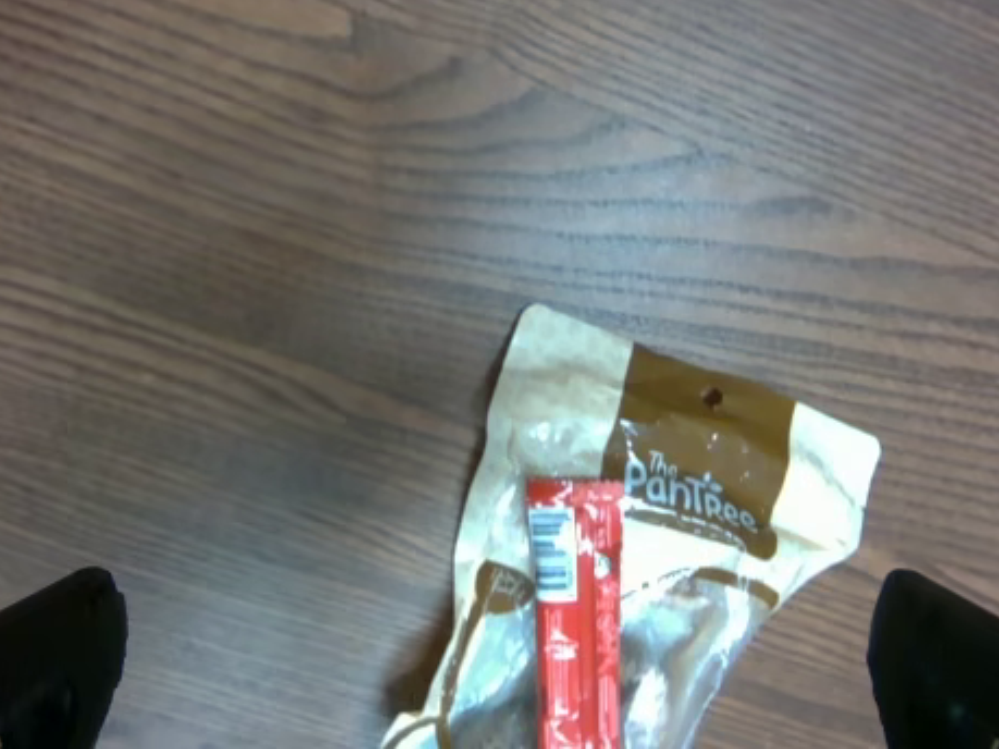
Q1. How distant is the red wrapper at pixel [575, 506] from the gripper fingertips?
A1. About 154 millimeters.

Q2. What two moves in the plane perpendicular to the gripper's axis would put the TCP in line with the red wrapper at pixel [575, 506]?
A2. 31 millimeters right; 81 millimeters down.

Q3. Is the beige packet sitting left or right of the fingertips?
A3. Right.

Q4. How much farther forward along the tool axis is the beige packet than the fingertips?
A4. About 144 millimeters.

